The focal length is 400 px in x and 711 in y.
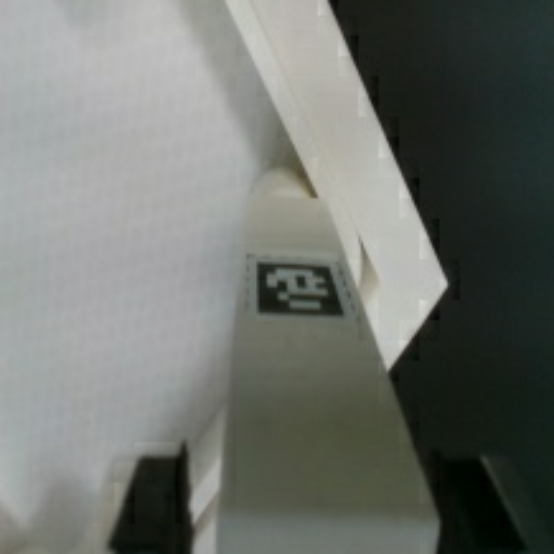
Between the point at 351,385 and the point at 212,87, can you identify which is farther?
the point at 212,87

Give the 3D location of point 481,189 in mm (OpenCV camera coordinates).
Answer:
(94, -23, 185)

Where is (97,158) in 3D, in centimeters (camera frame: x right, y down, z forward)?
(-7.6, -2.8, 17.2)

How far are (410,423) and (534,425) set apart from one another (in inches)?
2.65

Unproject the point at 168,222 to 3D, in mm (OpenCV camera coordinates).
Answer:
(-48, -14, 178)

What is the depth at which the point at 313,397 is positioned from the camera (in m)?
0.072

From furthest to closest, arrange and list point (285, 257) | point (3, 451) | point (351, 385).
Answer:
point (3, 451), point (285, 257), point (351, 385)

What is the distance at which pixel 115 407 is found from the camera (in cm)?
19.3

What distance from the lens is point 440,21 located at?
0.557 feet

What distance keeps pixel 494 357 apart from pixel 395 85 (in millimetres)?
94

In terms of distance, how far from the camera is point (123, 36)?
16.3 centimetres

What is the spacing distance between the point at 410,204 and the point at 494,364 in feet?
0.281

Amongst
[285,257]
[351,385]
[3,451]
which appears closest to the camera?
[351,385]

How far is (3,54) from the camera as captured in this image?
6.38 inches

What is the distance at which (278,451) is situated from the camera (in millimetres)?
63

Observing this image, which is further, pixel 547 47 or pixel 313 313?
pixel 547 47

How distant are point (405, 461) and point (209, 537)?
0.427ft

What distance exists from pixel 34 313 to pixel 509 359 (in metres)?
0.228

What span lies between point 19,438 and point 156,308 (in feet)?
0.251

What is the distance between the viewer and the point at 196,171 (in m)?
0.175

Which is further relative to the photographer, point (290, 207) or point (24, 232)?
point (24, 232)

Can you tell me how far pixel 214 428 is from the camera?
190mm

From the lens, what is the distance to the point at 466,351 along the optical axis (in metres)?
0.200
